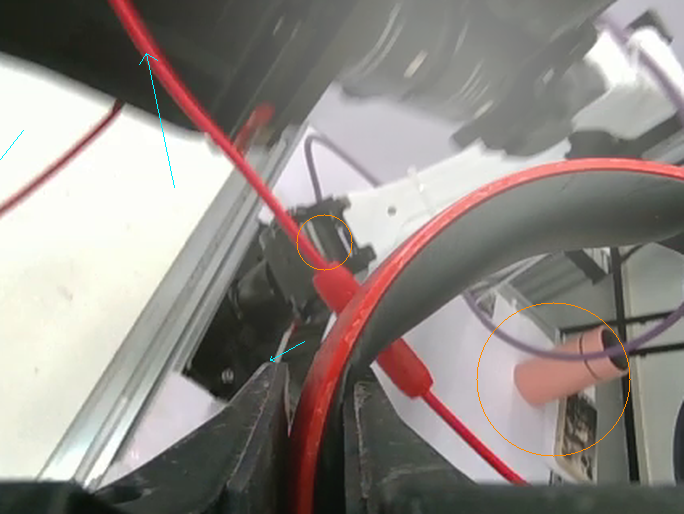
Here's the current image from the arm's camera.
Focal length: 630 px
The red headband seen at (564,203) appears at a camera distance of 14.0 centimetres.
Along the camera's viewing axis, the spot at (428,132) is 77.8 centimetres out.
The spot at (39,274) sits 47.4 centimetres from the camera.
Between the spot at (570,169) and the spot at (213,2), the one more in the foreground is the spot at (570,169).
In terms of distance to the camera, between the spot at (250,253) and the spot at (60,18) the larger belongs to the spot at (250,253).
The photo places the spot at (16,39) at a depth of 16.7 centimetres.
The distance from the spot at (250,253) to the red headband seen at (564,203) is 49.4 centimetres.
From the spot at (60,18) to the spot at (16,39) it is 1.2 centimetres.
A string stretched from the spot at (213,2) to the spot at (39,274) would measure 36.2 centimetres.
